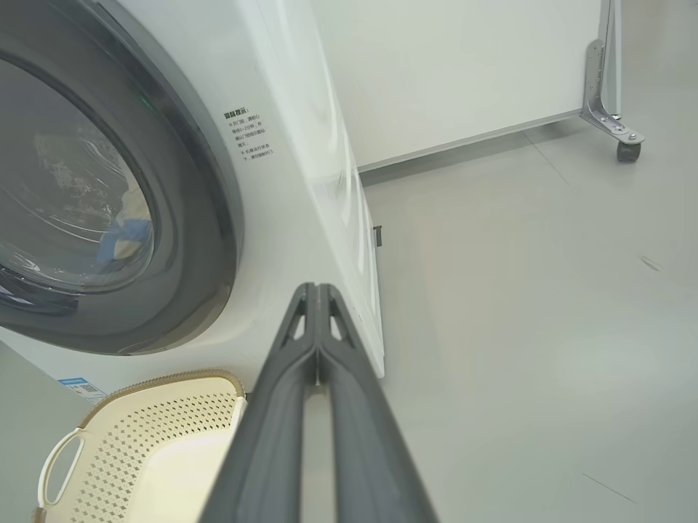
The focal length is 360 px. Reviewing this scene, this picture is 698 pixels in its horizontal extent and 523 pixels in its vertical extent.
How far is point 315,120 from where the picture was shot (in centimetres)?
39.8

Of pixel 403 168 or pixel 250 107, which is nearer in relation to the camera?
pixel 250 107

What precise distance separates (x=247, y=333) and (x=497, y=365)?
14.37 inches

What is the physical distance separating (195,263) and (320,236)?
0.418 feet

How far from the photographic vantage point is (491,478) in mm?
451

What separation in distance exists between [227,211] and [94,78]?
0.139m

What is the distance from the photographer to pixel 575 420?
1.581 ft

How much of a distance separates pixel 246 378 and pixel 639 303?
596 mm

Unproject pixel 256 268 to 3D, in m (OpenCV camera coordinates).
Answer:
(-0.102, 0.007, 0.384)

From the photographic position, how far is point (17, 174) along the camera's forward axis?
33.8 centimetres

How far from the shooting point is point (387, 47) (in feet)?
2.500

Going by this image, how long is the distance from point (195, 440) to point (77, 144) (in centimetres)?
46.4

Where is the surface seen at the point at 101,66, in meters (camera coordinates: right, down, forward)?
(-0.177, -0.141, 0.233)

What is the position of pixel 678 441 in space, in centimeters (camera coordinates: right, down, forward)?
(37.3, 20.5, 44.0)

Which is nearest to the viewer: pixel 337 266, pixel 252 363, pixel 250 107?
pixel 250 107

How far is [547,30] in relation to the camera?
774 mm

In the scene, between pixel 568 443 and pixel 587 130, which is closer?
pixel 568 443

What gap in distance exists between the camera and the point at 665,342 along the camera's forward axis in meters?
0.526

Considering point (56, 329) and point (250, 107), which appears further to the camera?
point (56, 329)

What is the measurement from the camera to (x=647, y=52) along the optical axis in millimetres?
1140

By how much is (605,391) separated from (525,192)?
46.0 centimetres

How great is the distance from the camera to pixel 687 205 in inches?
27.05

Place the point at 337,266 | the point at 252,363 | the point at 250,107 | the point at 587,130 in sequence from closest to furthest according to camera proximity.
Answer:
the point at 250,107 → the point at 337,266 → the point at 252,363 → the point at 587,130
